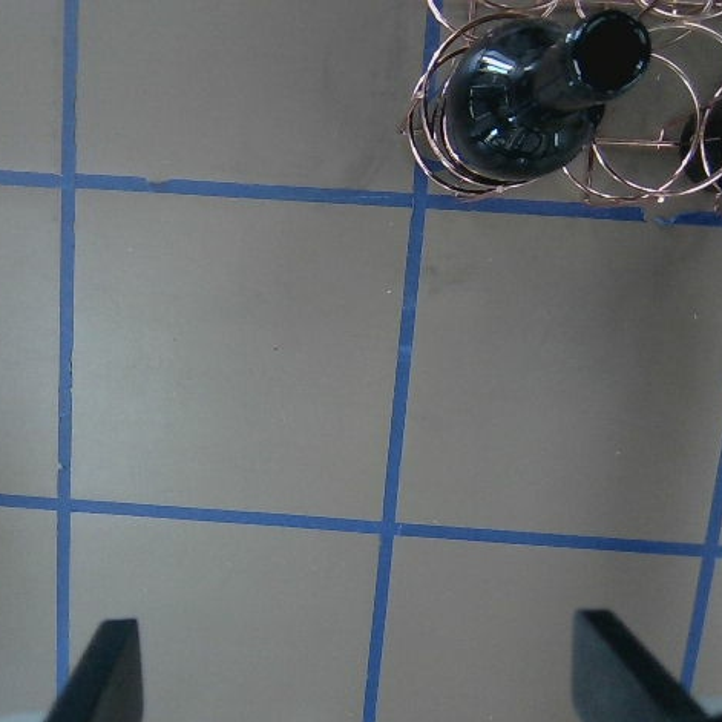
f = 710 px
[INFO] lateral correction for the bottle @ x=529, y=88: Right
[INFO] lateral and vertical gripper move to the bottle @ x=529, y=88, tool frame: Right by 0.078 metres / up by 0.158 metres
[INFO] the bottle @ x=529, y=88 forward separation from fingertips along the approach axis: 0.134 metres
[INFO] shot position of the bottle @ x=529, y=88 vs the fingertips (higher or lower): Higher
